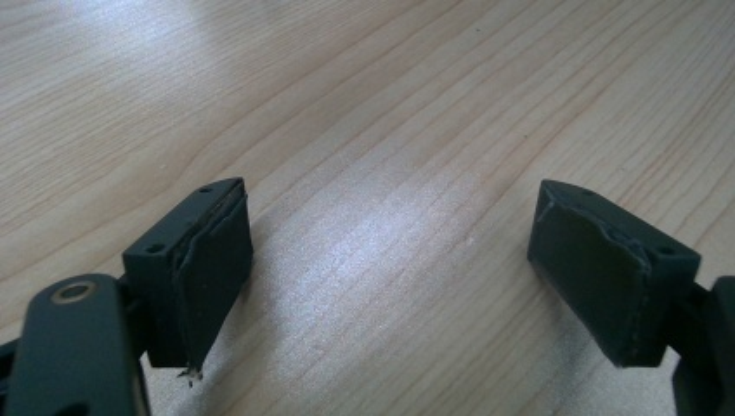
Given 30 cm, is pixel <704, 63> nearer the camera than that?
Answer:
Yes.
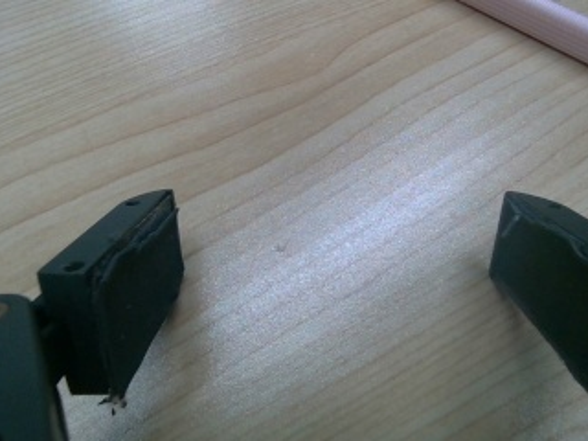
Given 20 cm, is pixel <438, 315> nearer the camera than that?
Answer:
Yes.
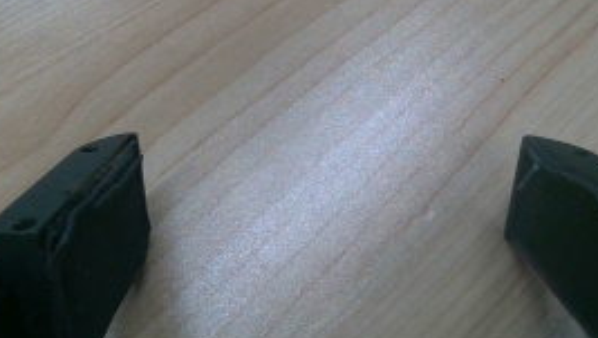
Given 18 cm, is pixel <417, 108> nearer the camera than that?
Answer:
Yes.
